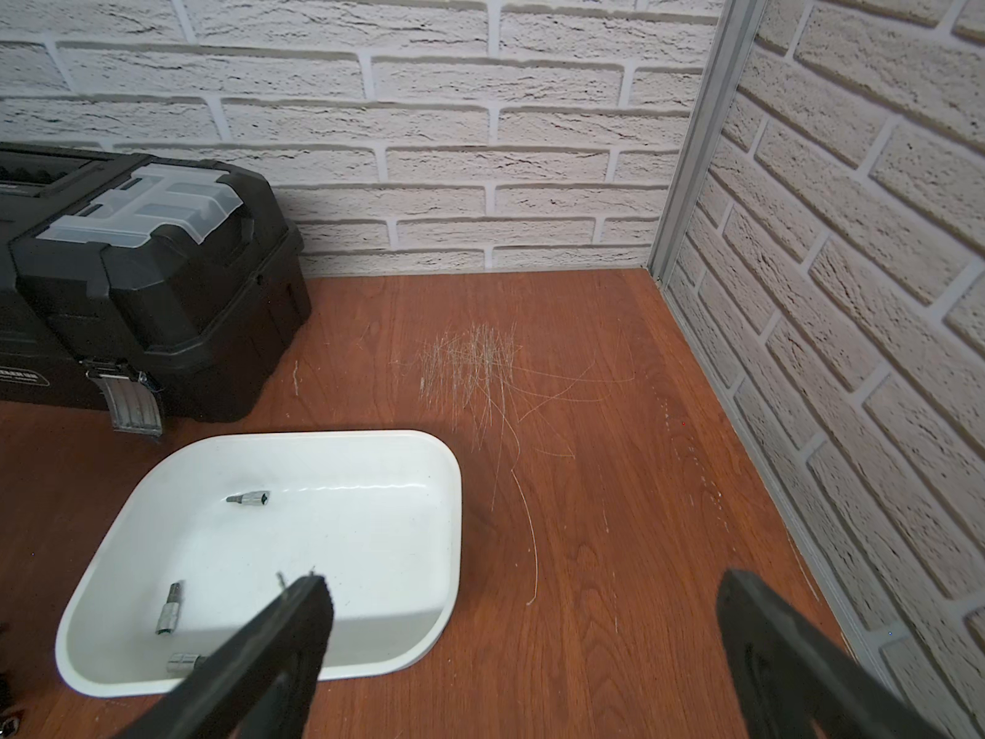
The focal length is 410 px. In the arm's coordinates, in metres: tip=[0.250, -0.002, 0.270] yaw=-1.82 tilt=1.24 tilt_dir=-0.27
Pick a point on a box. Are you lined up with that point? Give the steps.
Box: at (454, 498)
Where the gripper would land if it went straight down: (501, 733)
Gap right in the image ~ -0.046 m
Gap up in the image ~ 0.127 m
Image right, in the arm's axes = (cos(yaw), sin(yaw)) = (cos(-1.82), sin(-1.82)) = (-0.247, -0.969)
Image up, in the arm's axes = (-sin(yaw), cos(yaw)) = (0.969, -0.247)
Move = gap right * image right + gap up * image up = -0.046 * (-0.247, -0.969) + 0.127 * (0.969, -0.247) = (0.134, 0.013) m
Target = tip + move = (0.250, -0.002) + (0.134, 0.013) = (0.384, 0.011) m
Distance to move = sqrt(0.134**2 + 0.013**2) = 0.135 m
Lined up (within 0.02 m)? 0.135 >= 0.02, so no
